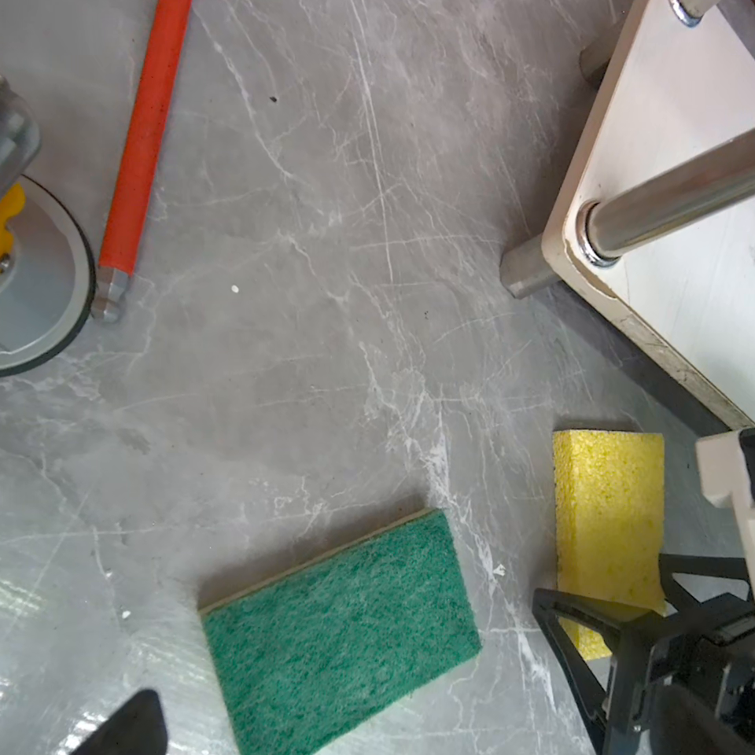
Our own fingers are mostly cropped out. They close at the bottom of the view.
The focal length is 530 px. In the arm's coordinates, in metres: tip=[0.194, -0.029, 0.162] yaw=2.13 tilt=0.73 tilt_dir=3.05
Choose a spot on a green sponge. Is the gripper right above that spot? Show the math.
Green sponge: pixel (348, 631)
Where the gripper would land: (246, 575)
Offset right in the picture ~ 0.038 m
Offset up in the picture ~ -0.022 m
Picture right, in the arm's axes = (cos(yaw), sin(yaw)) = (cos(2.13), sin(2.13)) = (-0.531, 0.848)
Picture up, in the arm's axes = (-sin(yaw), cos(yaw)) = (-0.848, -0.531)
Move = offset right * picture right + offset up * picture up = 0.038 * (-0.531, 0.848) + (-0.022) * (-0.848, -0.531) = (-0.002, 0.044) m
Goal = tip + move = (0.194, -0.029) + (-0.002, 0.044) = (0.192, 0.015) m
Distance to move = sqrt((-0.002)**2 + 0.044**2) = 0.044 m
Lined up (within 0.02 m)? 0.044 >= 0.02, so no
